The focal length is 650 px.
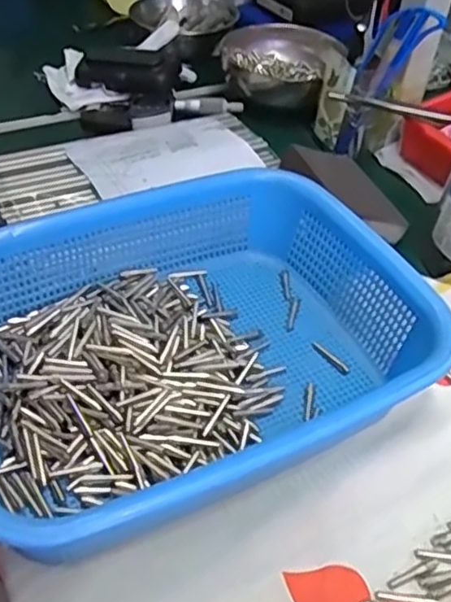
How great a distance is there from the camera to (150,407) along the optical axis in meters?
0.385

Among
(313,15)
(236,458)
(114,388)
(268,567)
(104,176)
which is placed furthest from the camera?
(313,15)

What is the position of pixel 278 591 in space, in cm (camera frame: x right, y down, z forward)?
(2.5, 14.0, 34.1)

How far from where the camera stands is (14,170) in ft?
1.768

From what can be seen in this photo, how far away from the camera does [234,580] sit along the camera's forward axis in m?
0.343

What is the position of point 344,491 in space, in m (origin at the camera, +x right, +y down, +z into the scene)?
(0.066, 0.105, 0.385)

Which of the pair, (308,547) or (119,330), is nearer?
(308,547)

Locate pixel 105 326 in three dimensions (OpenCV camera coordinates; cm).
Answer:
(-7.7, 1.6, 41.8)

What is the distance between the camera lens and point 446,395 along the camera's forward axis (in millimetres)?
439

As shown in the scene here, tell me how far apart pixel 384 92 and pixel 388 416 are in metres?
0.303

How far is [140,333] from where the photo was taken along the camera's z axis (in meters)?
0.421

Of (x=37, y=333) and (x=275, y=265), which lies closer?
(x=37, y=333)

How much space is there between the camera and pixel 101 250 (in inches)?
17.46

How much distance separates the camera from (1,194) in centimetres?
50.8

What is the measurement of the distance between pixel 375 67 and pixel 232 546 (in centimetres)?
41.0

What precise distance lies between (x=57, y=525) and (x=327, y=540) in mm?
154

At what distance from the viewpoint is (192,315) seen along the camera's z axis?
0.453m

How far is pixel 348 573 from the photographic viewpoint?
355 mm

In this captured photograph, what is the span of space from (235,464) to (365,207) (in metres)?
0.297

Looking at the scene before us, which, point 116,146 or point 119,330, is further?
point 116,146

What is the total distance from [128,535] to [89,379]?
0.089 metres

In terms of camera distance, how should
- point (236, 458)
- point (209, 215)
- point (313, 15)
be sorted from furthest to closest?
point (313, 15)
point (209, 215)
point (236, 458)

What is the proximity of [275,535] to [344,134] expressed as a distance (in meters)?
0.378
